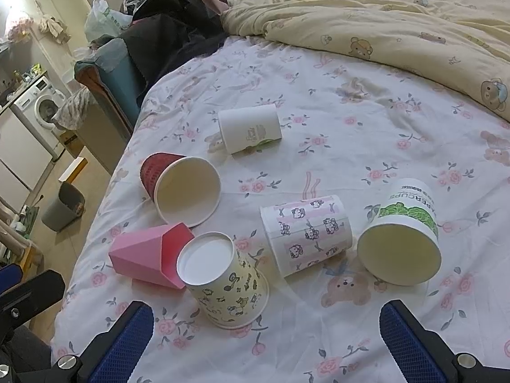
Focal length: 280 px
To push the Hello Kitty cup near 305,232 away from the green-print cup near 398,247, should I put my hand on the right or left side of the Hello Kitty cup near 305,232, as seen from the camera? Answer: right
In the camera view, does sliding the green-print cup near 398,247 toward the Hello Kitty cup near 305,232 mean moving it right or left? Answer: left
